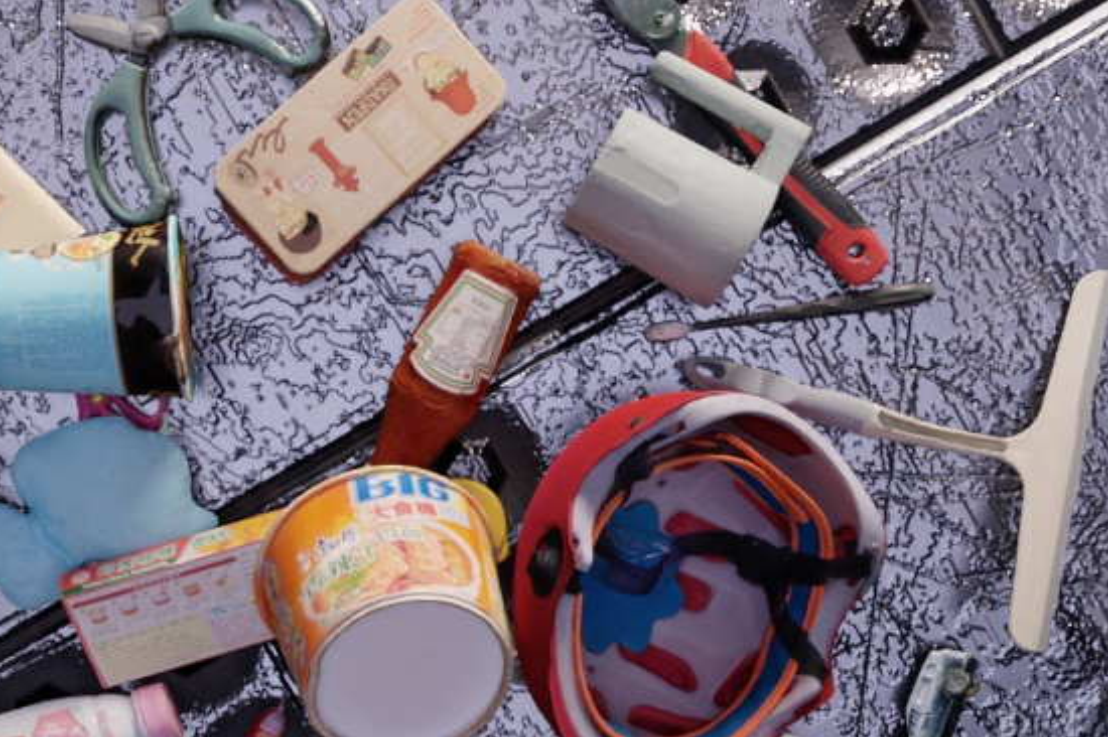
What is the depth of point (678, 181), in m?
1.054
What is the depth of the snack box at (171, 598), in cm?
112.3
